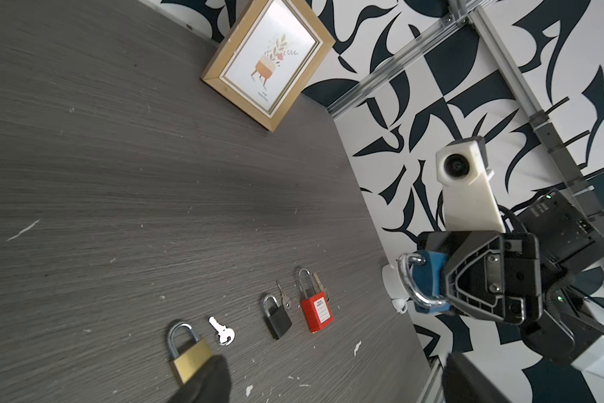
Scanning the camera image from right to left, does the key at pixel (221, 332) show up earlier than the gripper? No
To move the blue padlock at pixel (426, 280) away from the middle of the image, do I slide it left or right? Right
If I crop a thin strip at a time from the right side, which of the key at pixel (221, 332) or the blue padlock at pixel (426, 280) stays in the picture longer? The key
